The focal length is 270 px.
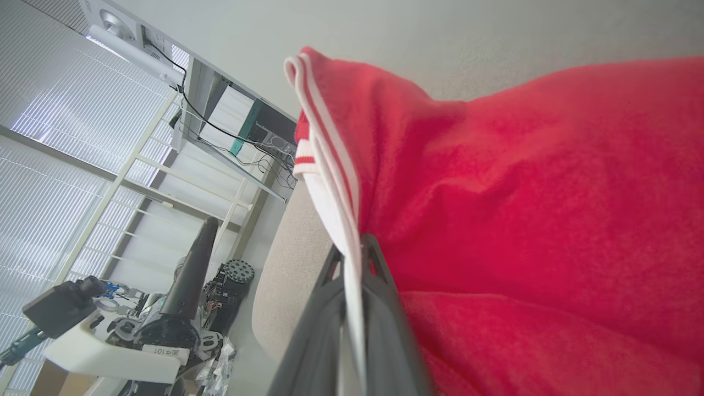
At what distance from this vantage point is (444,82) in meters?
0.29

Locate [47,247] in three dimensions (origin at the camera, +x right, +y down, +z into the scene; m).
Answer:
(-1.884, 0.168, 1.586)

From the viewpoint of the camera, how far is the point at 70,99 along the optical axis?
1659mm

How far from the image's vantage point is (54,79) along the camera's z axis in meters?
1.62

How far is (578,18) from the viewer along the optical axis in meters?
0.18

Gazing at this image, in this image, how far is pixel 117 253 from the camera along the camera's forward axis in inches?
69.51

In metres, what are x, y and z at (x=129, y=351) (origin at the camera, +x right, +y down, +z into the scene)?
(-0.148, 0.088, 0.175)

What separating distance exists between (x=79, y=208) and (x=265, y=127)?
53.63 inches

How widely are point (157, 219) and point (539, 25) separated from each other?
2.26m

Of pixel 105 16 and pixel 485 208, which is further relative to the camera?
pixel 105 16

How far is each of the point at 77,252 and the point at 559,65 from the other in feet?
7.88

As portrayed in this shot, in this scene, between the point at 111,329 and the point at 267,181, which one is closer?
the point at 111,329

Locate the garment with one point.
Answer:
(522, 192)

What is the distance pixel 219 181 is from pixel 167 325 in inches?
82.13

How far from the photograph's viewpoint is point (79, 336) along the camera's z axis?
0.568 ft

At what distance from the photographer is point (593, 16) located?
166mm

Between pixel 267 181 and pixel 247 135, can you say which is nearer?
pixel 247 135

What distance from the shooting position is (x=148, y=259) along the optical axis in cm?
184.8
